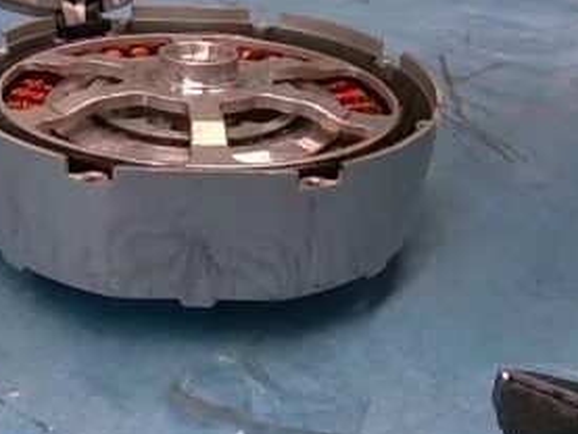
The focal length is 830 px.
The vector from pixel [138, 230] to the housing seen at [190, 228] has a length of 0.8cm.
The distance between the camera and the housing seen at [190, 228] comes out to 13.0cm.
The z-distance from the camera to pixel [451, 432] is 13.2cm.
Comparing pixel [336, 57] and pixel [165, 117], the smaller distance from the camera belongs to pixel [165, 117].
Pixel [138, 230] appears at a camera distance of 12.9cm.
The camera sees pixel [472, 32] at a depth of 32.5cm.
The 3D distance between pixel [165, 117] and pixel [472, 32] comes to 19.6cm.
